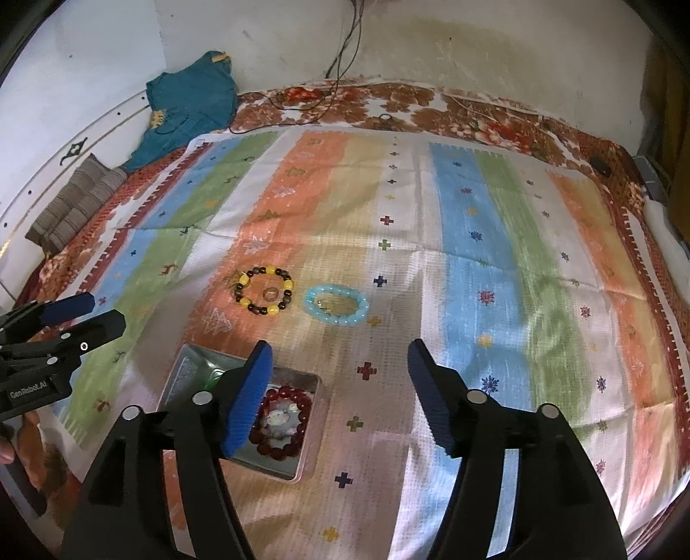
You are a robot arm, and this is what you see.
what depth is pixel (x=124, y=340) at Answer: 27.9 cm
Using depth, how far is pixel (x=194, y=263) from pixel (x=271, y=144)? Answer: 38.1 cm
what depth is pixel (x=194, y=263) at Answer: 36.1 cm
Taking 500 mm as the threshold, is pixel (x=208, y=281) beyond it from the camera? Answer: no
